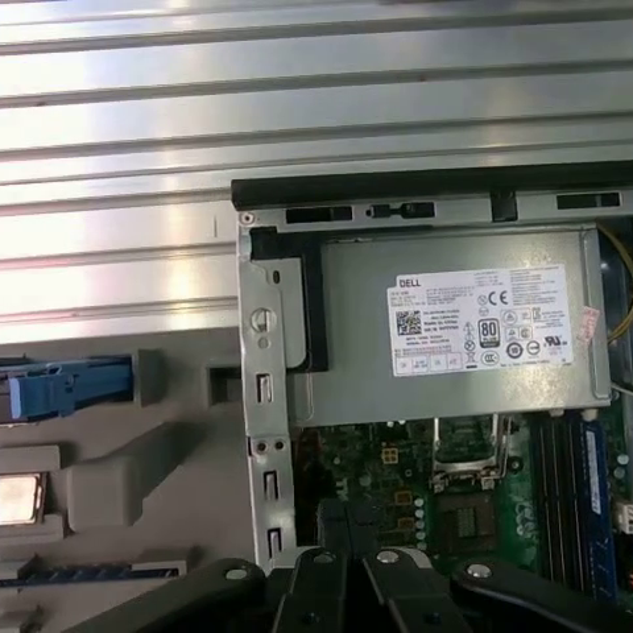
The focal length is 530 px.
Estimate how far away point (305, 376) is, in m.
0.219
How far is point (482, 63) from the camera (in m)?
0.393
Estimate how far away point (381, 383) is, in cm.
22.0
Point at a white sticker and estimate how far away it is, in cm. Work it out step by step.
Location: (466, 319)
Edge pixels: (390, 327), (569, 313)
Span in the image = sqrt((569 - 390)^2 + (327 - 313)^2) = 180 px
Actual span: about 7.7 cm
Distance from the camera = focal length * actual span / span in the image = 530 * 7.7 / 180 = 22.7 cm
